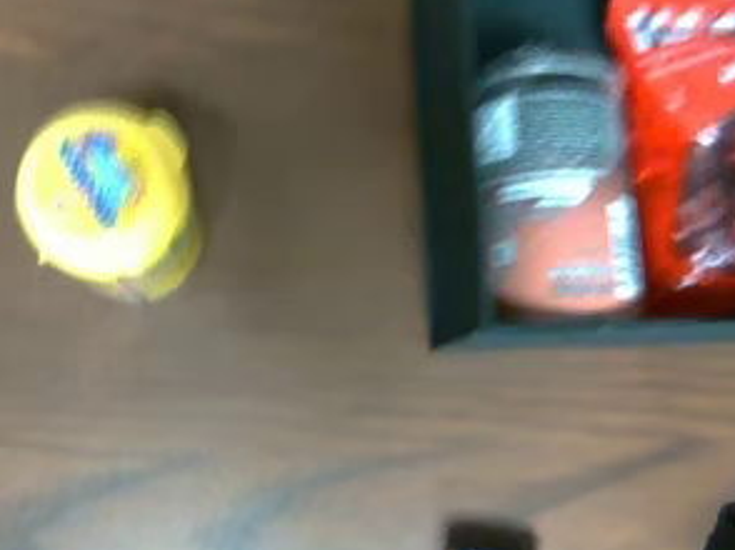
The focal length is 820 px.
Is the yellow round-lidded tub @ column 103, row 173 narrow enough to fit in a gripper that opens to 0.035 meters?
no
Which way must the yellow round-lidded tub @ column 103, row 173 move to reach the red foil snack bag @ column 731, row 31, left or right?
right
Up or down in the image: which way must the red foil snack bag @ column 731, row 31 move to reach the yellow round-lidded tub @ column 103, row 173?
down
